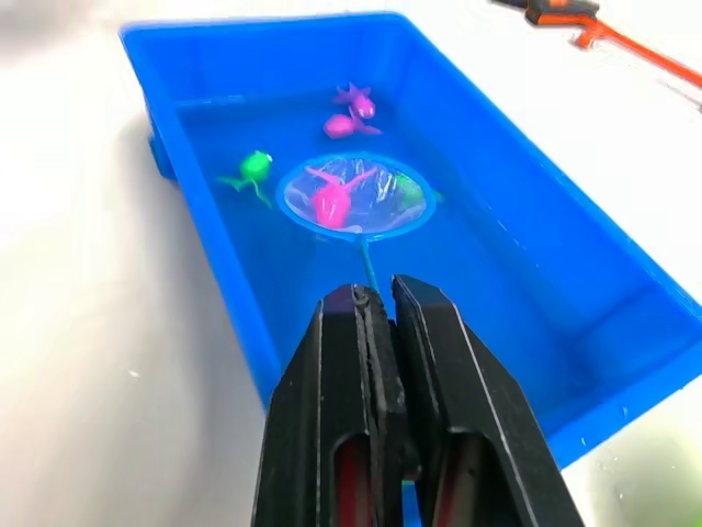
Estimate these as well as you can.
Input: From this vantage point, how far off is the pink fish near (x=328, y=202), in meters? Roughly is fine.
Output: Around 0.23 meters
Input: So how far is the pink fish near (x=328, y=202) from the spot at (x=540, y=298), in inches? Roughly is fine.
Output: Around 5 inches
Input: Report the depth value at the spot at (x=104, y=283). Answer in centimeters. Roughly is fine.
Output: Around 23 centimeters
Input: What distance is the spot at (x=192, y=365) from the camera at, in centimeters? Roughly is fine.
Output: Around 21 centimeters
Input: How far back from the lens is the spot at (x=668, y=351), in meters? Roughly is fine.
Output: Around 0.20 meters
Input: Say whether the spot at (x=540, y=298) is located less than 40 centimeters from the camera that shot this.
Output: Yep
